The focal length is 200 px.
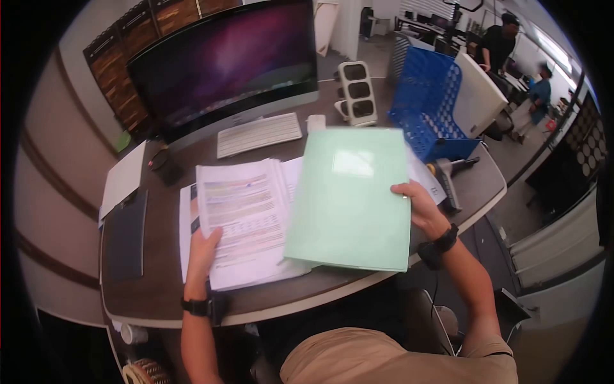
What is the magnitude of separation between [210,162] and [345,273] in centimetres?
52.2

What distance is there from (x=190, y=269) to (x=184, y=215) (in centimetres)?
20.7

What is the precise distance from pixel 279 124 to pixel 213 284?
526mm

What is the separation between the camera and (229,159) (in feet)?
1.93

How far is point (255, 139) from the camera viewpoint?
0.60m

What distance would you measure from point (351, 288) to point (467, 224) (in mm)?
424

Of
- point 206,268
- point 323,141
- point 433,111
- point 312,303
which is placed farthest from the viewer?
point 433,111

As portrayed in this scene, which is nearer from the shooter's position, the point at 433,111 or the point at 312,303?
the point at 312,303

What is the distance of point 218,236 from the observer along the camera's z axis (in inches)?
15.90

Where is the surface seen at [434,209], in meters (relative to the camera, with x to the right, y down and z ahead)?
(0.243, 0.017, 0.342)

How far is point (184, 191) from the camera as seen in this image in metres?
0.51

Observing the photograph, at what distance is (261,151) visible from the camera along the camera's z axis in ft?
1.99

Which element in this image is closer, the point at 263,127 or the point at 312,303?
the point at 312,303

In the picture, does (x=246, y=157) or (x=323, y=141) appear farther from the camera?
(x=246, y=157)

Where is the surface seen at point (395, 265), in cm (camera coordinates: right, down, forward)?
(15.4, 12.1, 33.3)

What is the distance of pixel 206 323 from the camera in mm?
315

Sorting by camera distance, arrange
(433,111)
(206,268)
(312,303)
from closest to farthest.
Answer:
(206,268)
(312,303)
(433,111)

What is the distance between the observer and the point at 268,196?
47.1 centimetres

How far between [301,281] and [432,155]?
0.49m

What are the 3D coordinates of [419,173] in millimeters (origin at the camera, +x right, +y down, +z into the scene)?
(324, -87, 539)

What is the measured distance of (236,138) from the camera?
0.60 metres

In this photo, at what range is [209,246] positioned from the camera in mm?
378

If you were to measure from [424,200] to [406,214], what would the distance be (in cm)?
4.9
